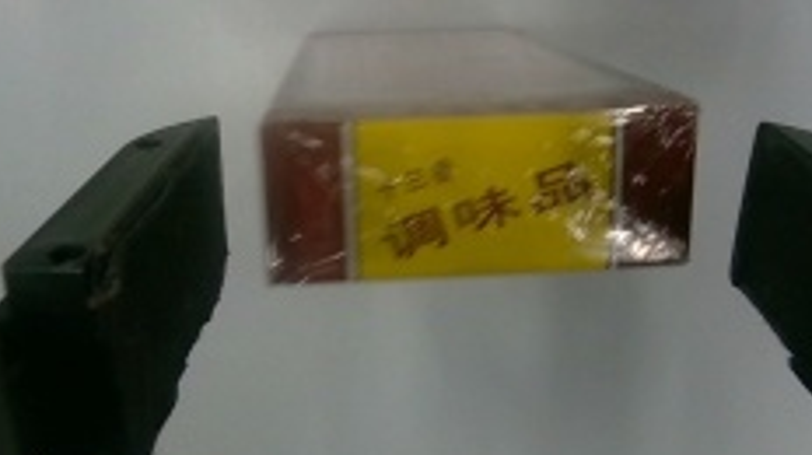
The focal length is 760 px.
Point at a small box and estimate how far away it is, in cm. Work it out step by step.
Location: (474, 155)
Endpoints: (264, 161), (694, 142)
Apparent size = √((694 − 264)² + (161 − 142)²) = 430 px
Real size ≈ 5.7 cm
Distance from the camera = focal length × real size / apparent size = 760 × 5.7 / 430 = 10.1 cm
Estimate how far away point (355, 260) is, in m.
0.103
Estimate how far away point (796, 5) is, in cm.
22.6
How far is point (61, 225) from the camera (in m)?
0.073
